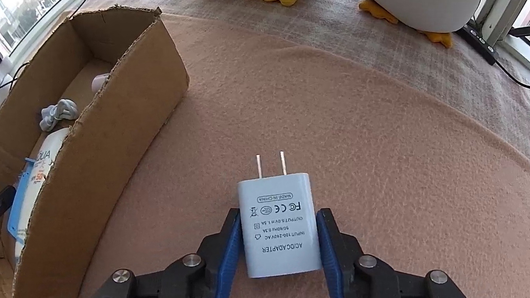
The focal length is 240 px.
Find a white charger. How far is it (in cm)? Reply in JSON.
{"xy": [281, 242], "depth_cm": 10.3}
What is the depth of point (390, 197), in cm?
12.9
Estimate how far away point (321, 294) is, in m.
0.109
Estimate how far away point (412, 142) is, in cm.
14.3
